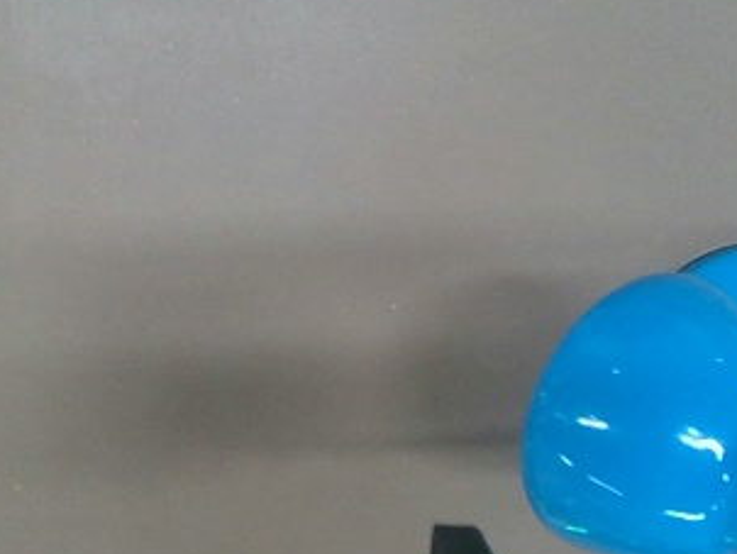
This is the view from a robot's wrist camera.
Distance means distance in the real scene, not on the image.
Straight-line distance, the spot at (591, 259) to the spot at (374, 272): 129 millimeters.
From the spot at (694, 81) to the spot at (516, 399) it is 213 millimeters.
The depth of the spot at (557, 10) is 550 millimeters.
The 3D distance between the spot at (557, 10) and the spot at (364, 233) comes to 168 millimeters.
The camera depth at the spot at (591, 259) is 585 millimeters.
